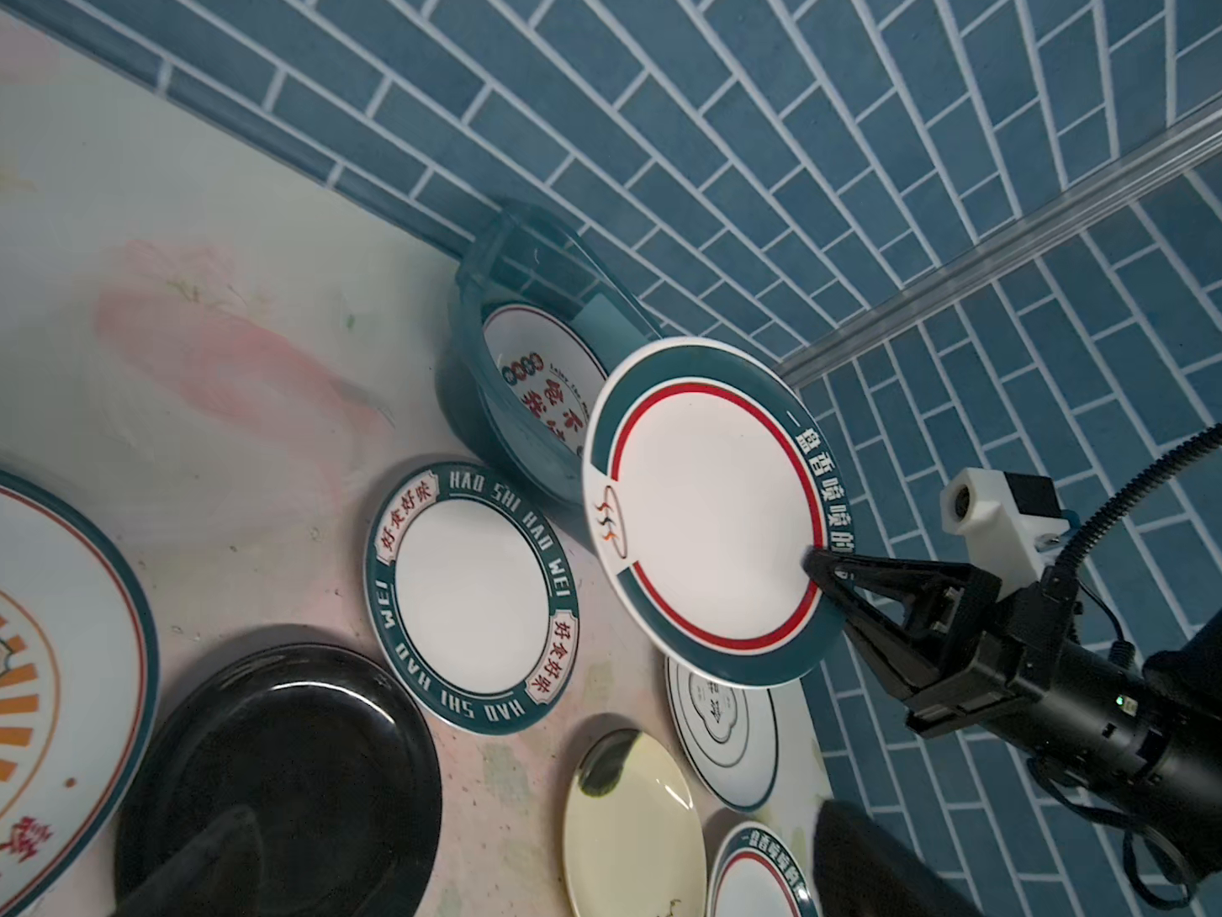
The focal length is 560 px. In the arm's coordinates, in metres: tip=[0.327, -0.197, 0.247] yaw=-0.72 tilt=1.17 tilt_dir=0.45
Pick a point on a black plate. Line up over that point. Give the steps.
Black plate: pixel (301, 737)
Going straight down, the gripper lands at: (158, 861)
Offset right in the picture ~ 0.047 m
Offset up in the picture ~ 0.051 m
Picture right, in the arm's axes = (cos(yaw), sin(yaw)) = (cos(-0.72), sin(-0.72)) = (0.752, -0.659)
Picture up, in the arm's axes = (-sin(yaw), cos(yaw)) = (0.659, 0.752)
Move = offset right * picture right + offset up * picture up = 0.047 * (0.752, -0.659) + 0.051 * (0.659, 0.752) = (0.069, 0.007) m
Target = tip + move = (0.327, -0.197) + (0.069, 0.007) = (0.396, -0.190) m
Distance to move = sqrt(0.069**2 + 0.007**2) = 0.069 m
Lined up already (within 0.02 m)? 0.069 >= 0.02, so no
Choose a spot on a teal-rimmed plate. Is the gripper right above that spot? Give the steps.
Teal-rimmed plate: pixel (469, 579)
Going straight down, the gripper lands at: (158, 861)
Offset right in the picture ~ 0.149 m
Offset up in the picture ~ 0.164 m
Picture right, in the arm's axes = (cos(yaw), sin(yaw)) = (cos(-0.72), sin(-0.72)) = (0.752, -0.659)
Picture up, in the arm's axes = (-sin(yaw), cos(yaw)) = (0.659, 0.752)
Move = offset right * picture right + offset up * picture up = 0.149 * (0.752, -0.659) + 0.164 * (0.659, 0.752) = (0.220, 0.025) m
Target = tip + move = (0.327, -0.197) + (0.220, 0.025) = (0.547, -0.172) m
Distance to move = sqrt(0.220**2 + 0.025**2) = 0.221 m
Lined up (within 0.02 m)? 0.221 >= 0.02, so no
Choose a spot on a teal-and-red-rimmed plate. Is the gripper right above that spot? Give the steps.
Teal-and-red-rimmed plate: pixel (716, 495)
Going straight down, the gripper lands at: (158, 861)
Offset right in the picture ~ 0.184 m
Offset up in the picture ~ 0.160 m
Picture right, in the arm's axes = (cos(yaw), sin(yaw)) = (cos(-0.72), sin(-0.72)) = (0.752, -0.659)
Picture up, in the arm's axes = (-sin(yaw), cos(yaw)) = (0.659, 0.752)
Move = offset right * picture right + offset up * picture up = 0.184 * (0.752, -0.659) + 0.160 * (0.659, 0.752) = (0.244, -0.001) m
Target = tip + move = (0.327, -0.197) + (0.244, -0.001) = (0.571, -0.198) m
Distance to move = sqrt(0.244**2 + (-0.001)**2) = 0.244 m
Lined up (within 0.02 m)? 0.244 >= 0.02, so no
